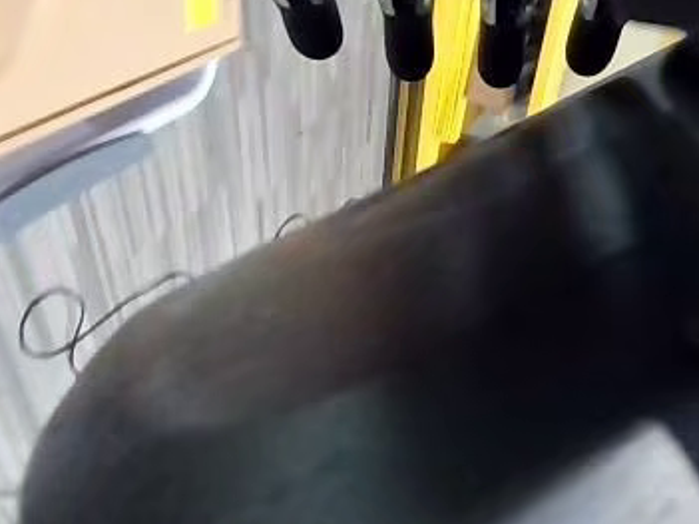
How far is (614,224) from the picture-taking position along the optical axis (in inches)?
4.17

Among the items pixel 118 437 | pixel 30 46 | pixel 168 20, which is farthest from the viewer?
pixel 168 20

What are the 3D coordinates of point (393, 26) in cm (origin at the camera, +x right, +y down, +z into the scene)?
(1.1, -6.2, 16.0)

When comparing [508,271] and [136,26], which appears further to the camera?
[136,26]

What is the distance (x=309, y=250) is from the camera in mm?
126

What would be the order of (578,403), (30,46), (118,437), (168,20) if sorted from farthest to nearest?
(168,20), (30,46), (118,437), (578,403)

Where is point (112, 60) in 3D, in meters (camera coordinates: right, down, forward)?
(-0.134, -0.118, 0.385)

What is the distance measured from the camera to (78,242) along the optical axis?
117.0 cm

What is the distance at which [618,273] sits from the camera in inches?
4.06

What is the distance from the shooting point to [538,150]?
0.378 feet

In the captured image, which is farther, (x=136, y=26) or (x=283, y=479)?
(x=136, y=26)

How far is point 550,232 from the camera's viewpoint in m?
0.109

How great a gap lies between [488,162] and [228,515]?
0.077 m

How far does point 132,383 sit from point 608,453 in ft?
0.387

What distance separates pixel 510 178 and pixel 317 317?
0.045 m

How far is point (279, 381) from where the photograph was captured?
11.6 centimetres

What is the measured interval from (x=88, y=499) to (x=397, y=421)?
94 millimetres

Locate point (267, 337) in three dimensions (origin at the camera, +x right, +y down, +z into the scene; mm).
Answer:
(-14, 13, 120)

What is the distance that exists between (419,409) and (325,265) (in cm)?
3.3

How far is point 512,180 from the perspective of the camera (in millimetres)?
115

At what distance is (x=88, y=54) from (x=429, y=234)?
0.315 metres

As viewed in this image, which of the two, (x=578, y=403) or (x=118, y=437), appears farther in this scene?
(x=118, y=437)

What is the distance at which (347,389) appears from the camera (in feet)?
0.368
